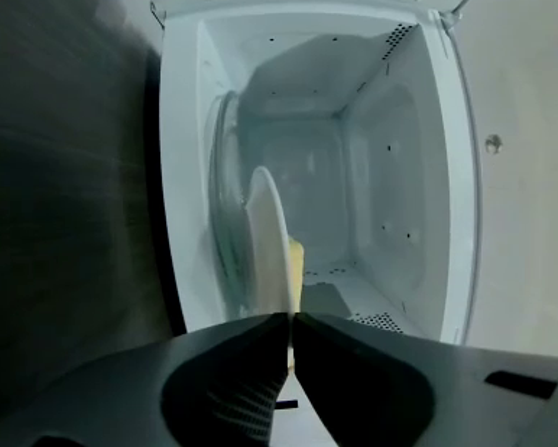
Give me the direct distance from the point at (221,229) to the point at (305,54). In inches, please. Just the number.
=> 7.9
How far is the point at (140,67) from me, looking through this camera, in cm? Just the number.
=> 12.8
